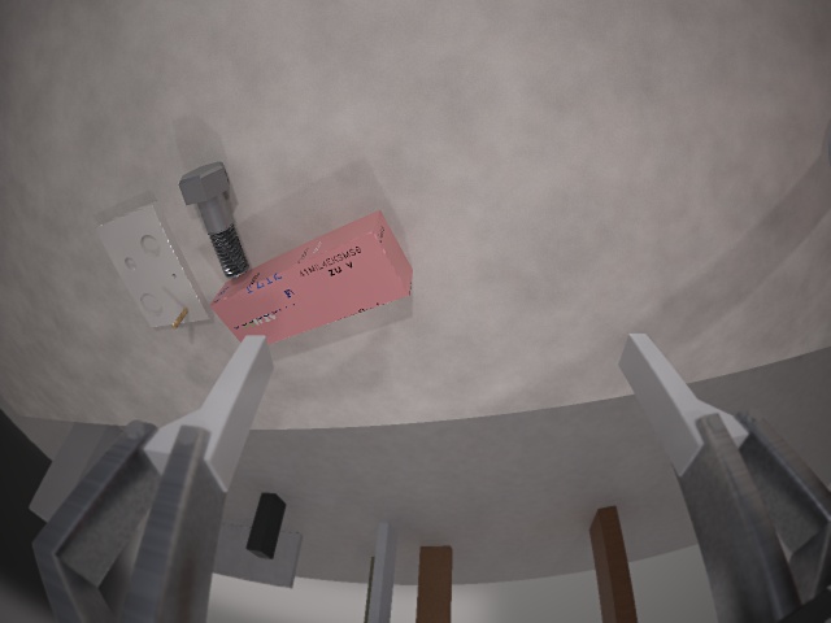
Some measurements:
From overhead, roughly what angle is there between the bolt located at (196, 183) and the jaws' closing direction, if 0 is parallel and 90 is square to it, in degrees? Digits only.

83

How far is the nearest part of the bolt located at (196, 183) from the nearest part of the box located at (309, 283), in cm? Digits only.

0.5

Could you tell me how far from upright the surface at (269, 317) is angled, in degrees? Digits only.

90

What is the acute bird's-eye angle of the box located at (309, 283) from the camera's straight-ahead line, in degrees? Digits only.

61

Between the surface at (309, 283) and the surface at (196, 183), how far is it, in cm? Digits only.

9.8

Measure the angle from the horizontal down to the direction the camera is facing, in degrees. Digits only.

52

